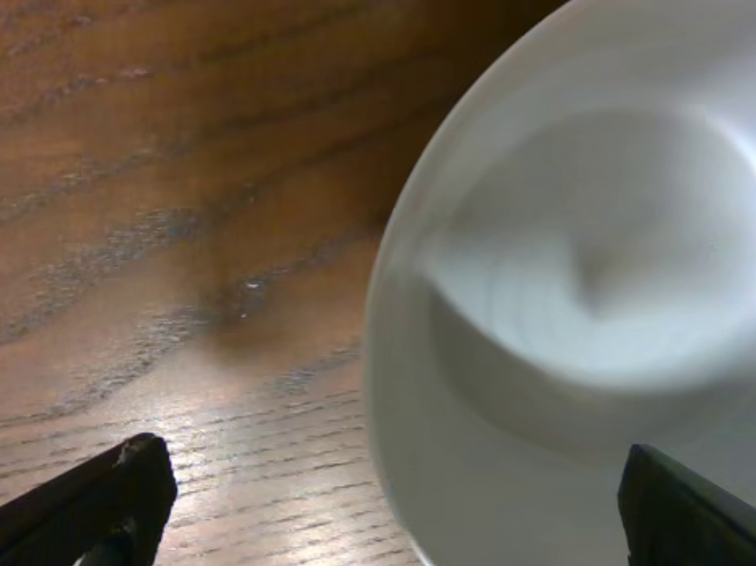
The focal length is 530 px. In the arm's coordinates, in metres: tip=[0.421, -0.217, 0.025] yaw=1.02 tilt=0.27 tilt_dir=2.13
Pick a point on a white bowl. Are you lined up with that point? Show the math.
White bowl: pixel (654, 244)
Going straight down, the gripper lands at: (387, 484)
Offset right in the image ≈ 0.068 m
Offset up in the image ≈ 0.040 m
Image right, in the arm's axes = (cos(yaw), sin(yaw)) = (cos(1.02), sin(1.02)) = (0.523, 0.852)
Image up, in the arm's axes = (-sin(yaw), cos(yaw)) = (-0.852, 0.523)
Move = offset right × image right + offset up × image up = 0.068 × (0.523, 0.852) + 0.040 × (-0.852, 0.523) = (0.001, 0.079) m
New position = tip + move = (0.421, -0.217) + (0.001, 0.079) = (0.422, -0.138) m
Distance to move = √(0.001² + 0.079²) = 0.079 m
Lined up (within 0.02 m)? 0.079 ≥ 0.02, so no
